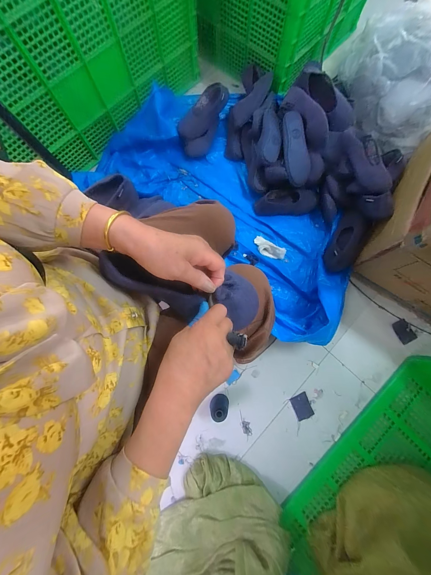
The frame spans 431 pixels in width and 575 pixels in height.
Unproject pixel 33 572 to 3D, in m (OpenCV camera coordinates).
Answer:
(-0.117, 0.182, 0.141)

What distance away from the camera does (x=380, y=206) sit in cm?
70.4

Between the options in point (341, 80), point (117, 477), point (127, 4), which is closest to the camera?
point (117, 477)

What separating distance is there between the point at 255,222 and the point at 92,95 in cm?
74.3

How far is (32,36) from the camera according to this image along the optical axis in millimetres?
588

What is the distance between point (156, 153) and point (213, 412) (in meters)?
1.033

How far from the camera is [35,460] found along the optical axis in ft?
0.525

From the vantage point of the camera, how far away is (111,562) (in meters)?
0.201

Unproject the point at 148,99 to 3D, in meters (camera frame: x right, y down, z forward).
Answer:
(-0.282, -0.795, 0.931)

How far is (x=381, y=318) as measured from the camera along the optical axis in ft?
2.704

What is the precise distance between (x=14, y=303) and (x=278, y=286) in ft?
2.599

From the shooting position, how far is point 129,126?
942 millimetres

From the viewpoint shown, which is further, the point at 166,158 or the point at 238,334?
the point at 166,158

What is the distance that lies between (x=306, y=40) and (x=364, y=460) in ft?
5.166

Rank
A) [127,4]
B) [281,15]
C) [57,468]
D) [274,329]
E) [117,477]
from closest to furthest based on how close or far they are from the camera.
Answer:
[57,468] → [117,477] → [274,329] → [127,4] → [281,15]

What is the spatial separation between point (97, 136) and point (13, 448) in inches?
42.59

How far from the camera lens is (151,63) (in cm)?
86.2

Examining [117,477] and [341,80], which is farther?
[341,80]

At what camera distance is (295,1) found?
0.741 meters

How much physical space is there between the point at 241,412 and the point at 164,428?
63.0 centimetres

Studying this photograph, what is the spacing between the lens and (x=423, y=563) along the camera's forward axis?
540mm

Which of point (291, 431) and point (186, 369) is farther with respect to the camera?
point (291, 431)

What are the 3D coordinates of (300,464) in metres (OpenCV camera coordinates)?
(0.285, 0.595, 0.741)
